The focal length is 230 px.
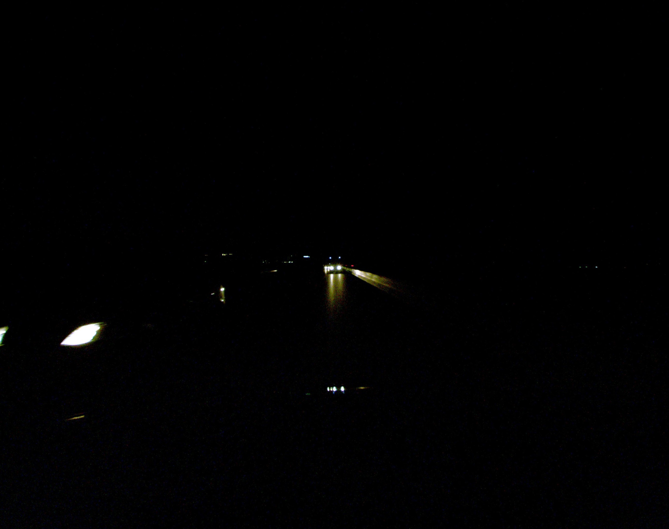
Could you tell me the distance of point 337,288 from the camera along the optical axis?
52.7 ft

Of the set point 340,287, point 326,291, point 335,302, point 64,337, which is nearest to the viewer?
point 64,337

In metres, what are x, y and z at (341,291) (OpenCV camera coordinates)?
(0.37, 1.49, 14.61)

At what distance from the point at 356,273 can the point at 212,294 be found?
2775 centimetres

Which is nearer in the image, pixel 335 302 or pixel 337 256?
pixel 335 302

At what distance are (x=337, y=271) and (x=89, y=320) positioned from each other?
42100 millimetres

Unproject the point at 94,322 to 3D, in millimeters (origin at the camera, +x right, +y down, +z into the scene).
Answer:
(-3683, 842, 3581)

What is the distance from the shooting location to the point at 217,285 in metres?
6.50

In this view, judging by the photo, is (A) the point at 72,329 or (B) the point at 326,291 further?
(B) the point at 326,291

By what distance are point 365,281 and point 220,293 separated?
15.6m

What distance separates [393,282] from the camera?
11445 millimetres

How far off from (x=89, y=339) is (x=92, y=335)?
0.22 ft

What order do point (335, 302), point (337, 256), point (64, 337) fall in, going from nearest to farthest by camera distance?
point (64, 337) < point (335, 302) < point (337, 256)

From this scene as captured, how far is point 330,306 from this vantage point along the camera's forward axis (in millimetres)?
9442

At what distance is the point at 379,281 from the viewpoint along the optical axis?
14.8 metres

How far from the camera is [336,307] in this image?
357 inches

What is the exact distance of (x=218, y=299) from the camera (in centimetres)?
640

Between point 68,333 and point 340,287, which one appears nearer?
point 68,333

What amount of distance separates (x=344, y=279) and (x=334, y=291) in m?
10.5

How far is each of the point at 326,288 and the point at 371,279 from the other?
4.17 meters

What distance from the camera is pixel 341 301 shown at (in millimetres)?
10609

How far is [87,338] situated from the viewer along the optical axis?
3319 millimetres

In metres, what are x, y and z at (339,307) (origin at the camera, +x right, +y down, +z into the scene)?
(0.16, 1.57, 9.10)
